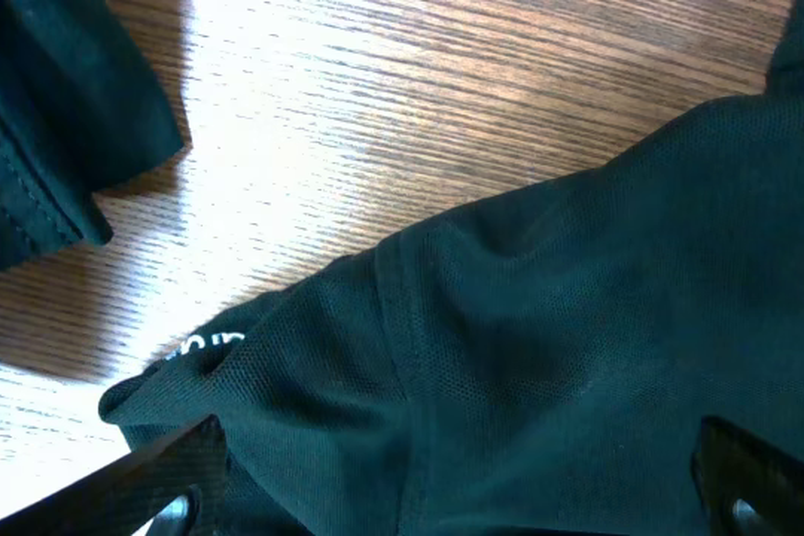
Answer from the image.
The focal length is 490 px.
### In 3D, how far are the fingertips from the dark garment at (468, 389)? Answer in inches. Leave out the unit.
1

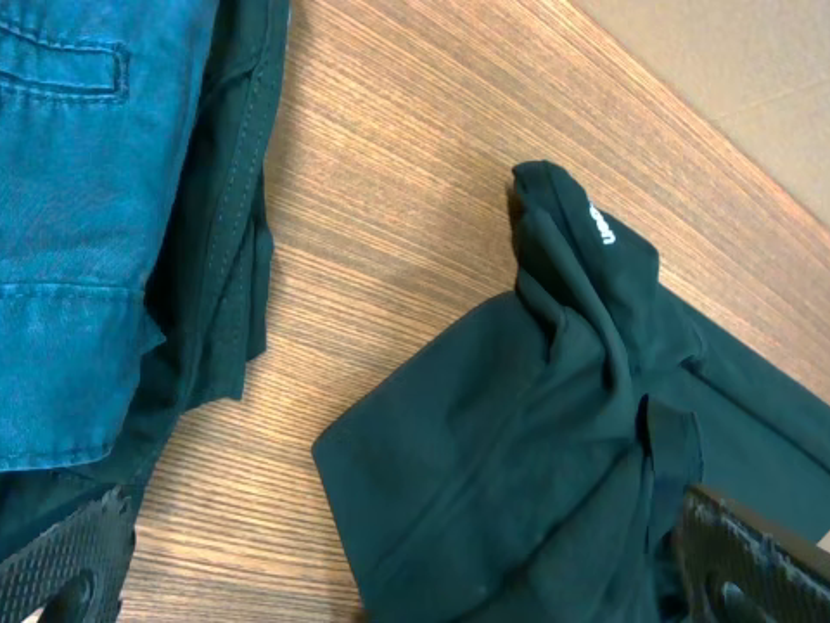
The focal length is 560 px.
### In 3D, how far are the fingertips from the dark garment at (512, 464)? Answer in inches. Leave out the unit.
7

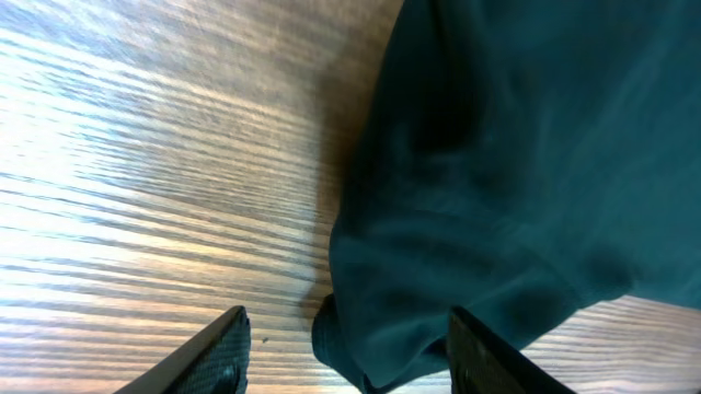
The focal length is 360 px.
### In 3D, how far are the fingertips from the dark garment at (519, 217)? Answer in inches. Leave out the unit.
4

